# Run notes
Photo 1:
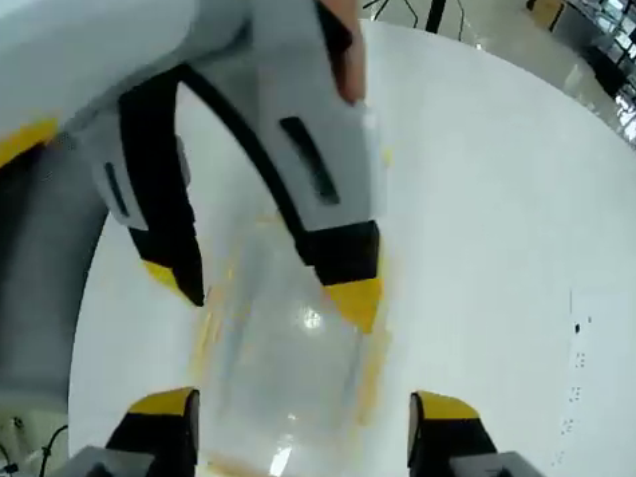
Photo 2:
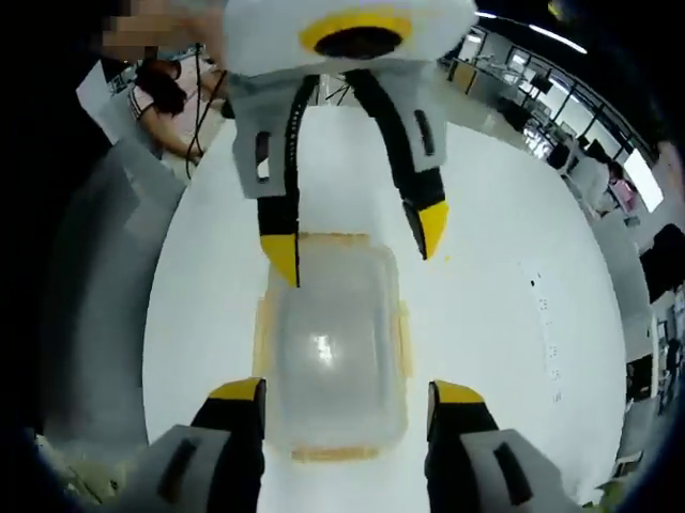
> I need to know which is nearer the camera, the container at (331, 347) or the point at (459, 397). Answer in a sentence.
The point at (459, 397) is the nearer one.
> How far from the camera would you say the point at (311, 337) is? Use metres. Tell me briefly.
Depth: 0.23 m.
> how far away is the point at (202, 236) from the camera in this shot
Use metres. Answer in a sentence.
Its depth is about 0.27 m.
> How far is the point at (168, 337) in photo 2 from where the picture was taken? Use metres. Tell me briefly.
Roughly 0.20 m.
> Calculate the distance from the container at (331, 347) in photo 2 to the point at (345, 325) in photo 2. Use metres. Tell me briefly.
~0.03 m
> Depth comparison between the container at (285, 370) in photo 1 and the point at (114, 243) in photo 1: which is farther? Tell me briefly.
Probably the point at (114, 243) in photo 1.
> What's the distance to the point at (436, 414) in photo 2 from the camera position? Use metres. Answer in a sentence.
That's 0.08 m.
